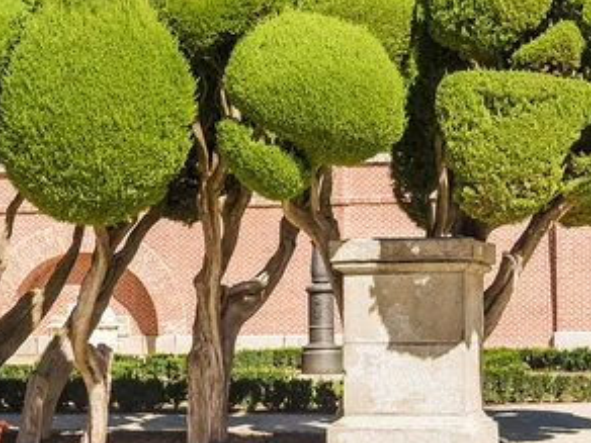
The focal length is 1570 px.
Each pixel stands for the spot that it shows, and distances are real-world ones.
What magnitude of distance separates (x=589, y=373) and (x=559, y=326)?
8.47 m

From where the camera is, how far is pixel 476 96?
39.7ft

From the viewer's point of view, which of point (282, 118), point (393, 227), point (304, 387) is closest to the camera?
point (282, 118)

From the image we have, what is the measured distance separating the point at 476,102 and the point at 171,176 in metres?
2.48

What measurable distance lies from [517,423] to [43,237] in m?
16.6

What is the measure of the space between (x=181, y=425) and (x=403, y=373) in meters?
5.44

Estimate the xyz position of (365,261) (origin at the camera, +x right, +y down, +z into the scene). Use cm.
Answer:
(54, 31, 1211)

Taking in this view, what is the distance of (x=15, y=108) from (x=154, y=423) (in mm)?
6011

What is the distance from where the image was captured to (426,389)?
39.8ft

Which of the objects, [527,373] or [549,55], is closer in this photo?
[549,55]

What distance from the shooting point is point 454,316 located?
1210cm

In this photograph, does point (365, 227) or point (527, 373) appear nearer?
point (527, 373)

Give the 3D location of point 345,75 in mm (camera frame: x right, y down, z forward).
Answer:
(374, -1098, 11784)

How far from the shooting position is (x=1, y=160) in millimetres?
12536

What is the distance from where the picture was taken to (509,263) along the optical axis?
1409 centimetres

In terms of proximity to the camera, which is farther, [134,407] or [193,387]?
[134,407]

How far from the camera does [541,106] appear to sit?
39.8 ft

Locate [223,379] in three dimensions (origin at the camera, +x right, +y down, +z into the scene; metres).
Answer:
(-0.65, 1.43, 14.21)

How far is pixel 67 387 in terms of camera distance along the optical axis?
1894 cm

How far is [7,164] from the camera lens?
40.2ft

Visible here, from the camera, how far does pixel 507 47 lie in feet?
40.6

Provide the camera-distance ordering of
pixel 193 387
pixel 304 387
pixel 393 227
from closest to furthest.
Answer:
pixel 193 387
pixel 304 387
pixel 393 227

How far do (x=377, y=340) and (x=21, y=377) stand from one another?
328 inches
